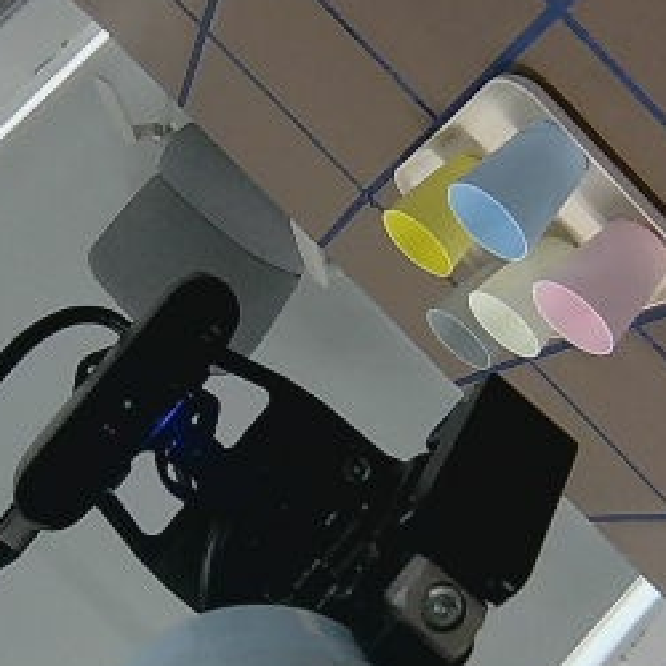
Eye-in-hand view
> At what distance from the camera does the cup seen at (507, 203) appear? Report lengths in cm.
About 89.0 centimetres.
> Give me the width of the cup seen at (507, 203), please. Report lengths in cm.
About 6.4 centimetres.
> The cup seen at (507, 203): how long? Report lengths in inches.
About 3.9 inches.
